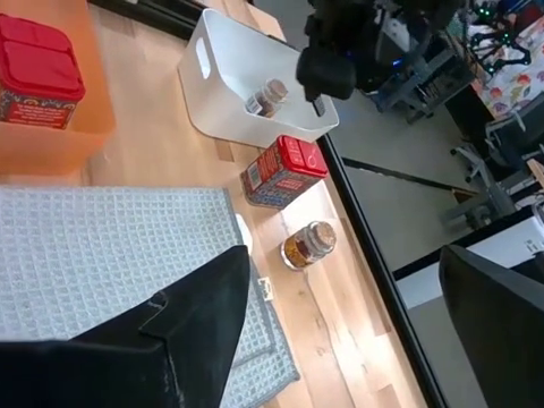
- Say the robot moves its gripper 6 centimetres forward in the direction it's pointing. Would the fingertips end up past where they'd be level with the grey cloth at pixel column 73, row 251?
- no
- Hey, how would you shift the grey cloth at pixel column 73, row 251 so it ends up where the orange tray at pixel column 1, row 147 is? Use the camera's left/right, up/down and forward/back. I need it in cm.
- left 3.1 centimetres, up 7.4 centimetres, back 2.7 centimetres
